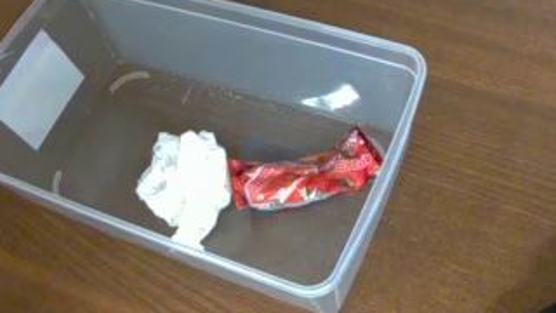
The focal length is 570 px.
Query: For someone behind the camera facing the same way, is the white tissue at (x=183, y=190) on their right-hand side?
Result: no
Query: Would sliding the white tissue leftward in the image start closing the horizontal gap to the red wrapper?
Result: no
